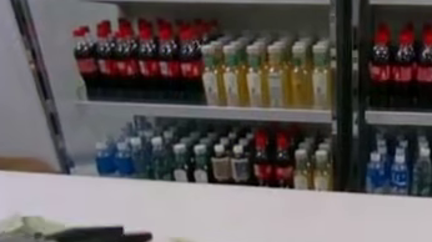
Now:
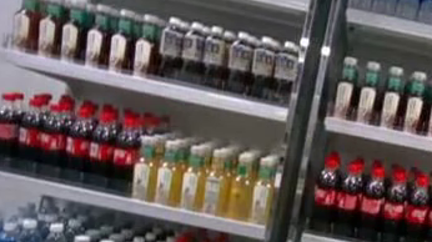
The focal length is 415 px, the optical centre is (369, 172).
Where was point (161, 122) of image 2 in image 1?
[211, 27]
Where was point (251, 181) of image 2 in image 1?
[308, 70]
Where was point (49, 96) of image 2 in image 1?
[108, 23]
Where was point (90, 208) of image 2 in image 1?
[176, 119]
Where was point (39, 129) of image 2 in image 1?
[113, 57]
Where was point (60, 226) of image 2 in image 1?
[159, 139]
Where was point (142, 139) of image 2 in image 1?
[201, 48]
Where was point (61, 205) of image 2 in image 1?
[152, 120]
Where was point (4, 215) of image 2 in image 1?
[113, 137]
